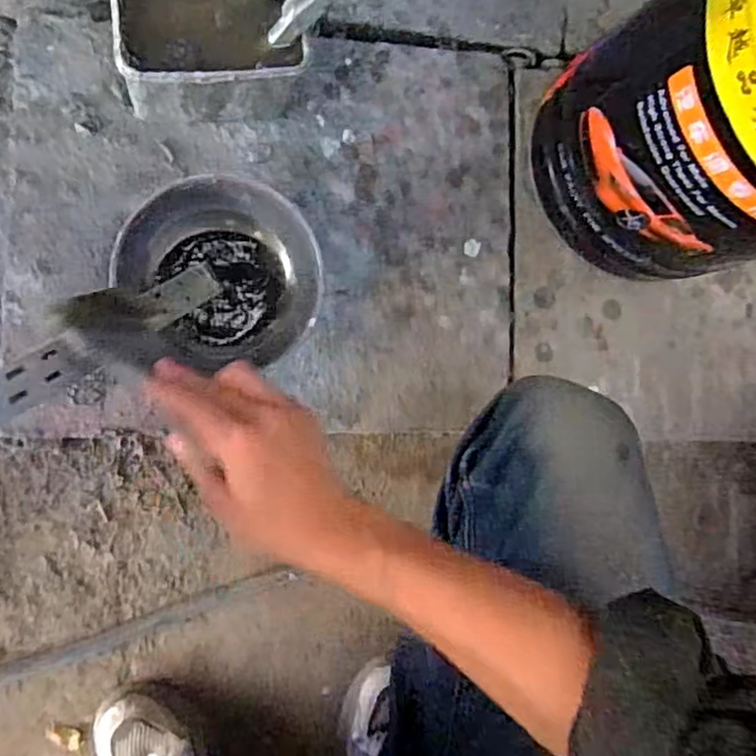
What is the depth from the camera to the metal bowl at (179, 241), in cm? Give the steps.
Edges: (107, 272), (323, 272)
Physical span across the view ≈ 19.4 cm
Apparent span = 323 - 107 = 216 px
Focal length ≈ 640 px
Distance = focal length · physical span / apparent span = 640 · 19.4 / 216 = 57.5 cm
